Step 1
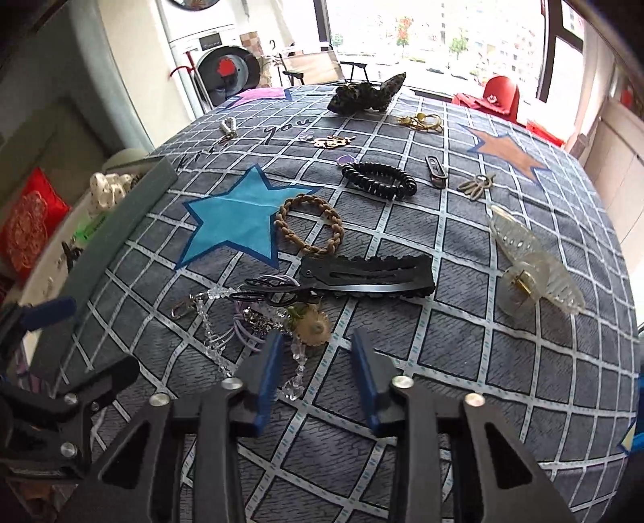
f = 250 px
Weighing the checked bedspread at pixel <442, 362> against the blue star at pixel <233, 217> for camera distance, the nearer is the checked bedspread.
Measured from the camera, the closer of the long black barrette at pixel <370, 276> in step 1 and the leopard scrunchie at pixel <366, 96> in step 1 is the long black barrette.
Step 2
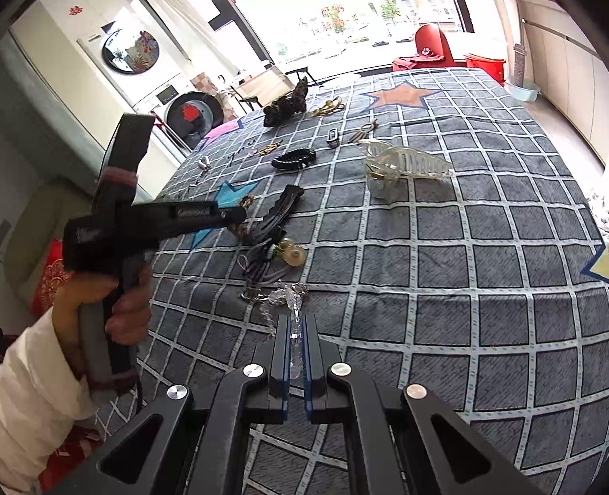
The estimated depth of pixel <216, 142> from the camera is 22.3 in.
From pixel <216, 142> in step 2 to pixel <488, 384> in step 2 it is 26.6 in.
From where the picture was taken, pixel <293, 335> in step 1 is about 4.9 in away.
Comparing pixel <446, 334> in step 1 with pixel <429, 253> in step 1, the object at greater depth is pixel <429, 253> in step 1.
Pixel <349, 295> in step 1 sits 5.7 in from the camera.
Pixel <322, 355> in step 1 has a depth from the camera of 5.0 in.
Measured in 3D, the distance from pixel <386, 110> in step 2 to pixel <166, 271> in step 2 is 15.2 in.
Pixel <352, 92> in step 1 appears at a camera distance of 10.2 in.
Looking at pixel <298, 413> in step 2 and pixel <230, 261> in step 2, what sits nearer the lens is pixel <298, 413> in step 2.
